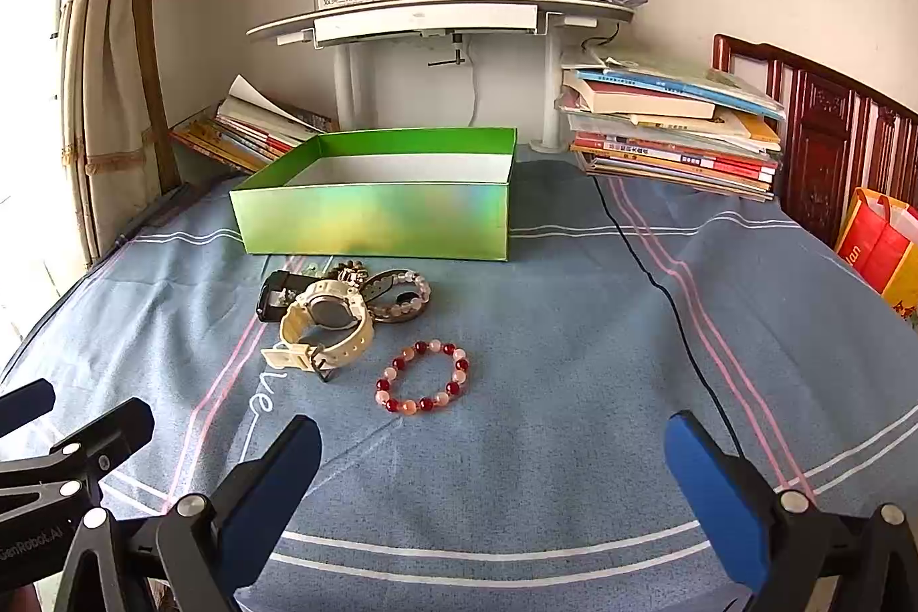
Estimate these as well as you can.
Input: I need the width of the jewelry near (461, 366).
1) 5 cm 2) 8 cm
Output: 1
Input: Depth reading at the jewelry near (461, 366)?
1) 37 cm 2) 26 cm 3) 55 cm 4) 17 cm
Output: 2
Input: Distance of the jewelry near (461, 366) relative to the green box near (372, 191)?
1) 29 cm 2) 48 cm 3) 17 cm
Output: 3
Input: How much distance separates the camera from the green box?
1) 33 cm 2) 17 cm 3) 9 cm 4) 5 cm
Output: 1
